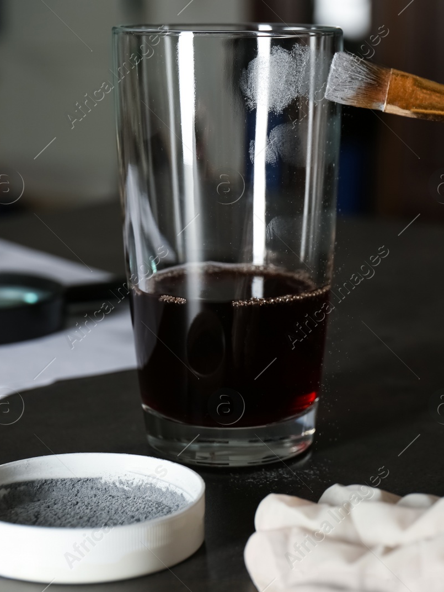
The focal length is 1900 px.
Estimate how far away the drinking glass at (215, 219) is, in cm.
63.5
